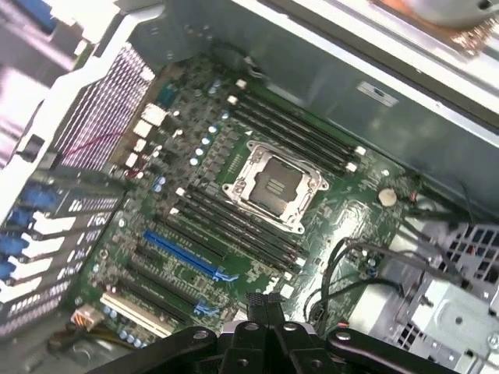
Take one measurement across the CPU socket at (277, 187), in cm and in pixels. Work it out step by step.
Actual size ≈ 8.2 cm
Edges: (243, 168), (308, 205)
Size in pixels = √((308 − 243)² + (205 − 168)²) = 75 px
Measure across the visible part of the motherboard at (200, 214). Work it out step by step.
Actual size ≈ 26.0 cm
Edges: (109, 161), (319, 283)
Size in pixels = √((319 − 109)² + (283 − 161)²) = 243 px
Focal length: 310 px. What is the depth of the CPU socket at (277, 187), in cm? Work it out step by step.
Depth = focal length × actual size / size in pixels = 310 × 8.2 / 75 = 33.9 cm
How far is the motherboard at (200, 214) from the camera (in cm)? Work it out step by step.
Depth = focal length × actual size / size in pixels = 310 × 26.0 / 243 = 33.2 cm
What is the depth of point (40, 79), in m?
0.320
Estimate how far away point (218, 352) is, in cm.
9.9
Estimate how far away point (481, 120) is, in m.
0.194
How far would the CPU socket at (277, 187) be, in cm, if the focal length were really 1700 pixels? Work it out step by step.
Depth = focal length × actual size / size in pixels = 1700 × 8.2 / 75 = 185.9 cm
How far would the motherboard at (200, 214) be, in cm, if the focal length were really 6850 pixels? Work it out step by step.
Depth = focal length × actual size / size in pixels = 6850 × 26.0 / 243 = 732.9 cm
